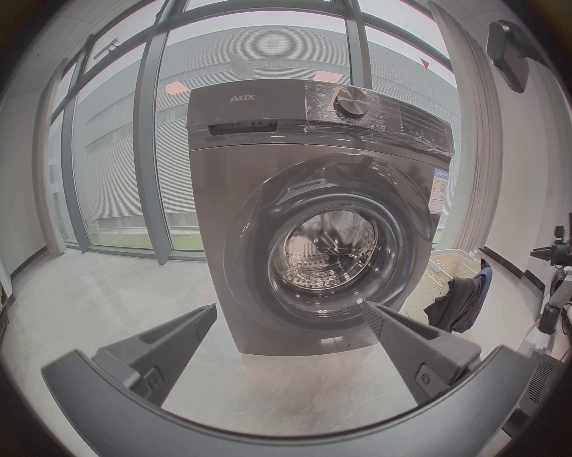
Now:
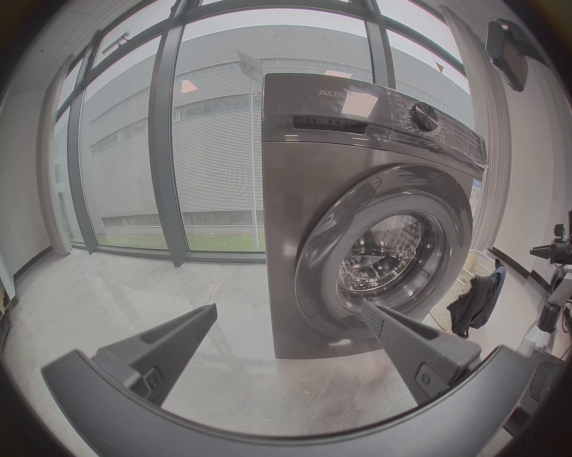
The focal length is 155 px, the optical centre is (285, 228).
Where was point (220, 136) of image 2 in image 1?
hidden
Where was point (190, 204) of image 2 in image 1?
[177, 205]
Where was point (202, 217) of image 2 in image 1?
[184, 217]
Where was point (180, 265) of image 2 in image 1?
[164, 264]
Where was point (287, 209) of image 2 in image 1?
[214, 210]
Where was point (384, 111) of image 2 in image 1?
[302, 104]
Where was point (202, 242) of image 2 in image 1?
[185, 242]
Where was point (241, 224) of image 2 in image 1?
hidden
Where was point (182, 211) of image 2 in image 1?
[166, 212]
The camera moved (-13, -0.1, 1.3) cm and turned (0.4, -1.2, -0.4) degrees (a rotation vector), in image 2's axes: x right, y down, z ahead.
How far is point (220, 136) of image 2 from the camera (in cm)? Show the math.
Match in image 1: hidden, so can't triangulate
Estimated depth ≈ 84.4 cm
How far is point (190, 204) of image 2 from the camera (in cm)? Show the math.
Match in image 1: (177, 205)
Lens distortion: too large to triangulate
Estimated depth ≈ 101.1 cm
